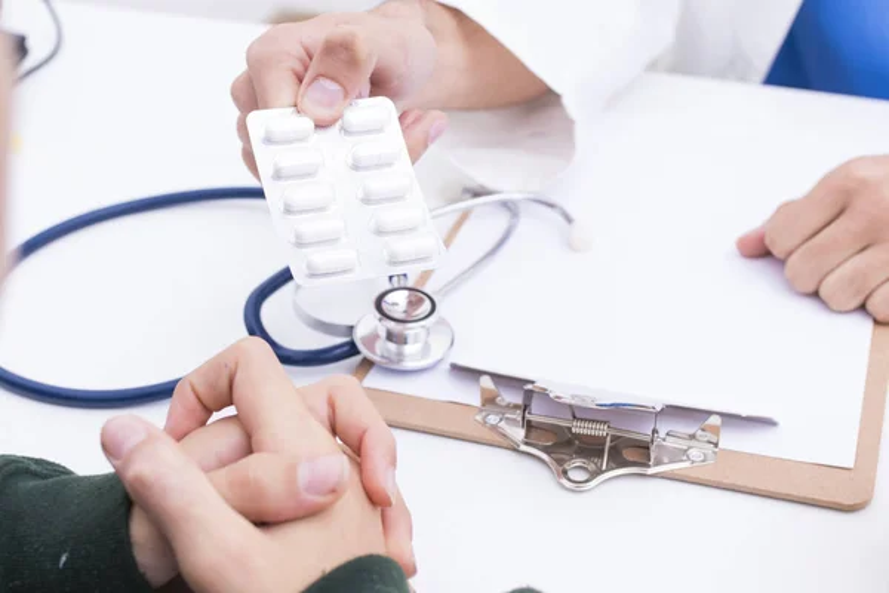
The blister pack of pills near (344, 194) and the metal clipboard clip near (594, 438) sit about 15.2 centimetres from each other.
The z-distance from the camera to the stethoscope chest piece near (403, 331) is 70.6 centimetres.
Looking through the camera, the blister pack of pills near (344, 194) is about 67.7 centimetres away.
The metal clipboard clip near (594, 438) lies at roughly 66.9 centimetres from the camera.
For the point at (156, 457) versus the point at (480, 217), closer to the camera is the point at (156, 457).
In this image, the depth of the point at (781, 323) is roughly 74.3 centimetres.
